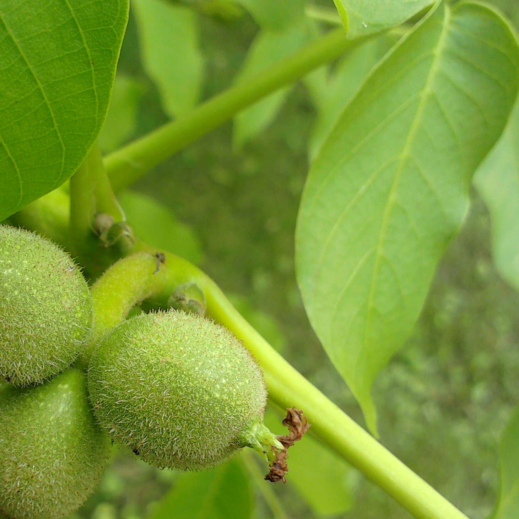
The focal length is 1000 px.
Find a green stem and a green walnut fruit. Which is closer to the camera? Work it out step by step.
Green stem: pixel (221, 109), depth ≈ 18.1 cm
Green walnut fruit: pixel (179, 390), depth ≈ 12.7 cm
Depths: 12.7 < 18.1
Closer to the camera: green walnut fruit
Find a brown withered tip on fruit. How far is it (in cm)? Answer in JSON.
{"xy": [287, 441], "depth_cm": 13.1}
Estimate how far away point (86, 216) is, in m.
0.154
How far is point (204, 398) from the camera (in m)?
0.126
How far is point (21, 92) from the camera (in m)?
0.118
